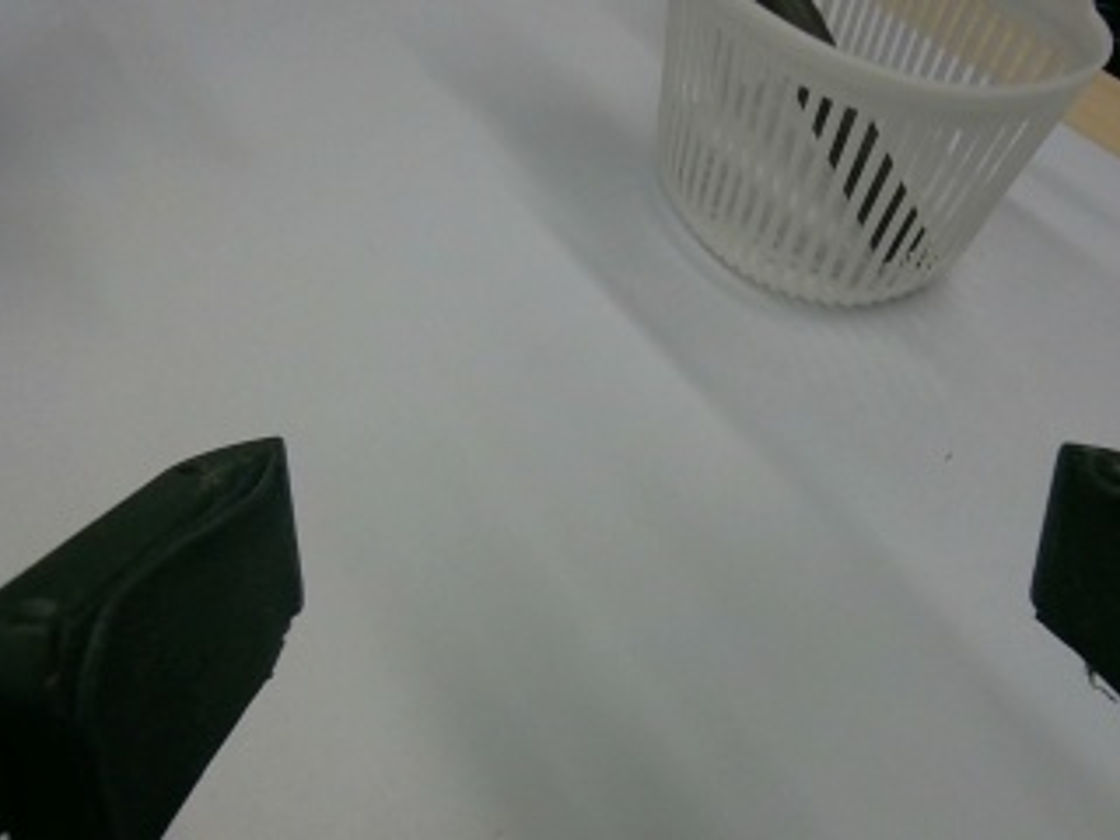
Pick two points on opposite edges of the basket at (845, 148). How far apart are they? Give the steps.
Actual size ≈ 12.5 cm
Edge pixels: (659, 152), (1034, 152)
Size in pixels = 1034 - 659 = 375 px
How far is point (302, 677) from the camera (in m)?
0.196
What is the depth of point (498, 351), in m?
0.257
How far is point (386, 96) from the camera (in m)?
0.332
